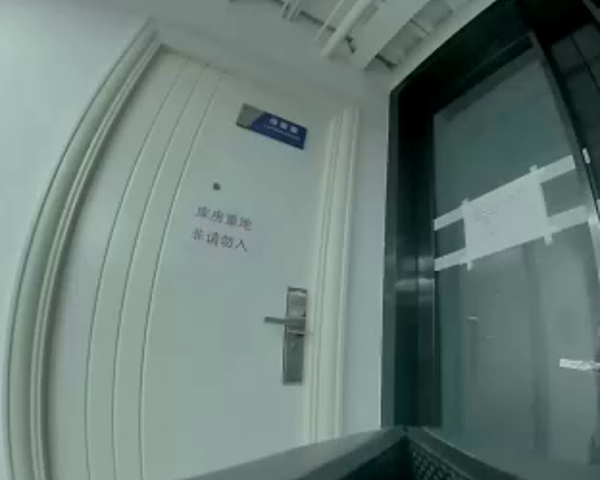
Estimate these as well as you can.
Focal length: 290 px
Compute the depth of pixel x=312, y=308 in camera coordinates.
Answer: 41.4 in.
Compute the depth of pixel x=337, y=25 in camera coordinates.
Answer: 61.0 in.
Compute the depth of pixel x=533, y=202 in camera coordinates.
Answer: 28.1 in.
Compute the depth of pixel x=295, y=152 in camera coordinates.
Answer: 49.8 in.
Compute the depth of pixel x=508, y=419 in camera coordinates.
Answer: 22.8 in.
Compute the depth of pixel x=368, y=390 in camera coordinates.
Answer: 38.5 in.
